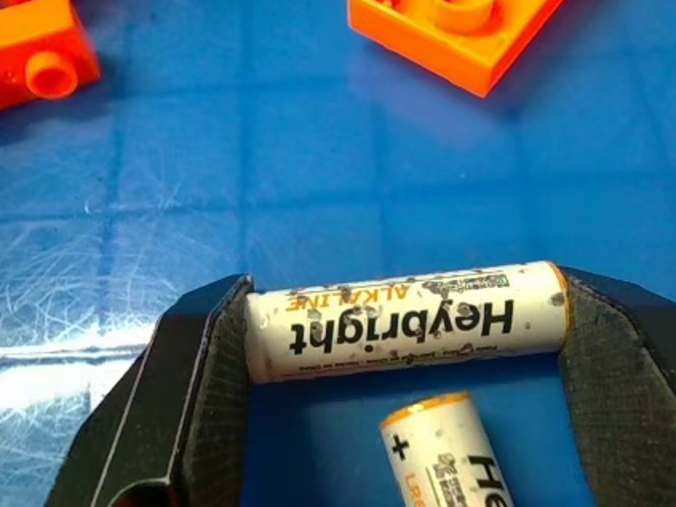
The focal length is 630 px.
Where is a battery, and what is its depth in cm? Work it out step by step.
Position in the image: (486, 311)
Edge pixels: (247, 339), (566, 304)
Apparent span = √((566 − 247)² + (339 − 304)²) = 321 px
True span ≈ 4.8 cm
Depth = focal length × true span ÷ apparent span = 630 × 4.8 ÷ 321 = 9.4 cm
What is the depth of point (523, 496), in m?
0.094
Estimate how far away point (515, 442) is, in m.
0.097
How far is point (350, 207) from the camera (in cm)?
11.3
